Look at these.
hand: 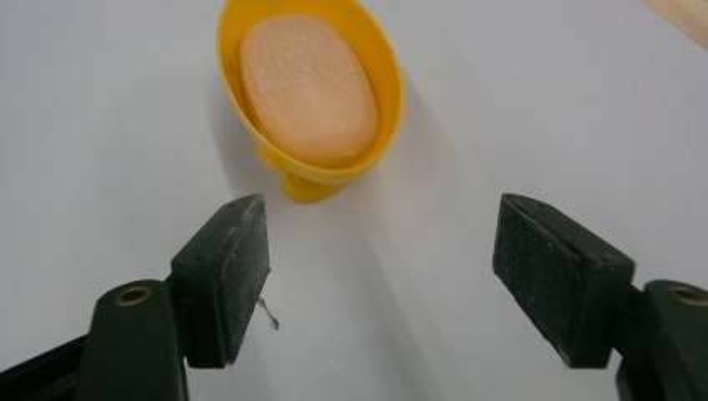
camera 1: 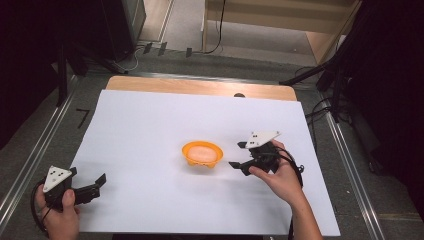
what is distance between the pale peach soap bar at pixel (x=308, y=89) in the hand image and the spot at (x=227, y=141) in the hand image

67 millimeters

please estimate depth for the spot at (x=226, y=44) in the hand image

167 millimeters

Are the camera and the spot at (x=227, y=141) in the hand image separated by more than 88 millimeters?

yes

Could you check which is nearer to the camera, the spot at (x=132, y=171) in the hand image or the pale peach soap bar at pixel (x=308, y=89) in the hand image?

the pale peach soap bar at pixel (x=308, y=89) in the hand image

